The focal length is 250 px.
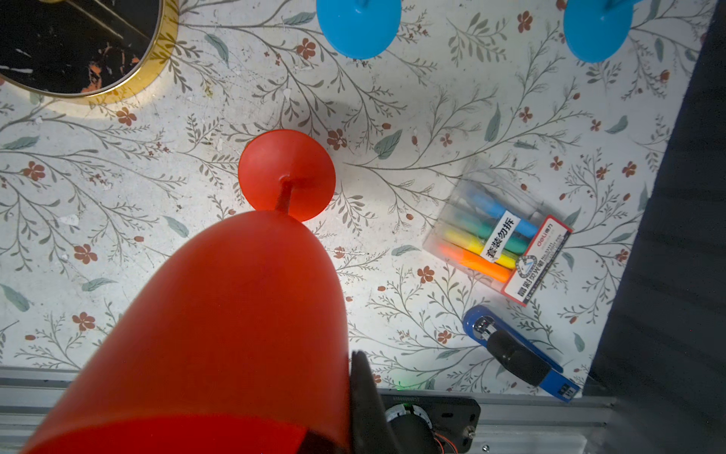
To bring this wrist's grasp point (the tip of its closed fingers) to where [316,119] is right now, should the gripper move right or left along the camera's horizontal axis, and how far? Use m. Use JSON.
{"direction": "left", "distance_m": 0.030}

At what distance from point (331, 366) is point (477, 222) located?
235 mm

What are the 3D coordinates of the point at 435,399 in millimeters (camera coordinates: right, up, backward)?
(106, -204, -310)

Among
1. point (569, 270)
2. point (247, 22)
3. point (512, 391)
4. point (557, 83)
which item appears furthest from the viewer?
point (512, 391)

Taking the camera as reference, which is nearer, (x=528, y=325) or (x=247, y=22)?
(x=247, y=22)

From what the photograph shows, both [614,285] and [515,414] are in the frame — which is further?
[515,414]

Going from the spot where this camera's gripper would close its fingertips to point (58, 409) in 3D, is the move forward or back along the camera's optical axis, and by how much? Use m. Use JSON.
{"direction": "back", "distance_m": 0.046}

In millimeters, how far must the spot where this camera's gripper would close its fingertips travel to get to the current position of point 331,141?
191

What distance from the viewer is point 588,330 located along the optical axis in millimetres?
320

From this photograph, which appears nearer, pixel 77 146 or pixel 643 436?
pixel 77 146

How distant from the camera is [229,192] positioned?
0.238m

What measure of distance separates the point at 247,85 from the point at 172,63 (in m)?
0.061

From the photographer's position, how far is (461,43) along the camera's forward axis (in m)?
0.239

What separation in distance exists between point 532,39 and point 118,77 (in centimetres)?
36.3

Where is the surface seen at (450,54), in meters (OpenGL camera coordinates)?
(0.095, 0.148, -0.240)

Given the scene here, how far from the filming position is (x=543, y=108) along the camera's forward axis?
261 millimetres

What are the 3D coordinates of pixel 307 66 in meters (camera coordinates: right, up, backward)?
(-0.037, 0.129, -0.227)

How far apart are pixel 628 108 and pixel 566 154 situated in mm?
79

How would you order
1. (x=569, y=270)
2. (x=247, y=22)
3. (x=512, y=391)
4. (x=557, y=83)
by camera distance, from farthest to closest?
(x=512, y=391) > (x=569, y=270) > (x=557, y=83) > (x=247, y=22)

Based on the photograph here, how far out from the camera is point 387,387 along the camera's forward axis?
30.0 cm

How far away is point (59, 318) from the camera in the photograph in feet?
0.786

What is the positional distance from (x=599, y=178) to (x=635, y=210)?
65 millimetres

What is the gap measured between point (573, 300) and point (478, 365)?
138 mm

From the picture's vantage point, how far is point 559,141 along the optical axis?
27.0 centimetres

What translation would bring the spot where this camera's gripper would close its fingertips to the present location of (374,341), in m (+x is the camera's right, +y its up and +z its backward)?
(0.029, -0.076, -0.192)

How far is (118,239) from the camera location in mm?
234

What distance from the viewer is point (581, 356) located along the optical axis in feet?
1.070
